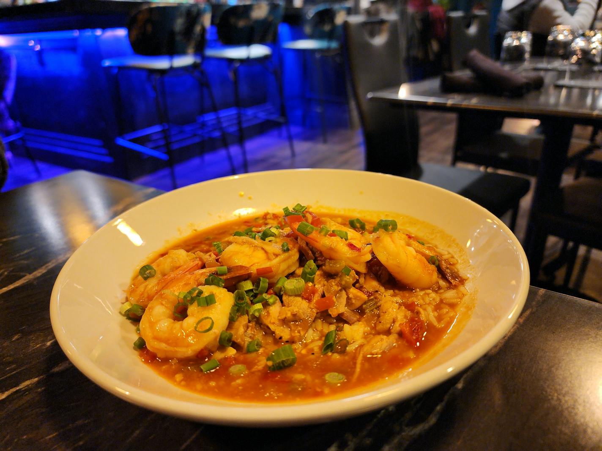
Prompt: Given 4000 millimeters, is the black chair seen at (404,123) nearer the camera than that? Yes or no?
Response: Yes

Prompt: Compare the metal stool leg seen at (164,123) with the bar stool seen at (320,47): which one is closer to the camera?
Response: metal stool leg

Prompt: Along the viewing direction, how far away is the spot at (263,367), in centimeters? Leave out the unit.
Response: 100.2

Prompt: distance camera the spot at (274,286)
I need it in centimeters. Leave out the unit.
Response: 108.2

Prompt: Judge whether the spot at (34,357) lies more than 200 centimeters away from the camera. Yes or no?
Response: No

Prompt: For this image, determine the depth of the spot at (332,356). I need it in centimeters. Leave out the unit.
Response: 102.2

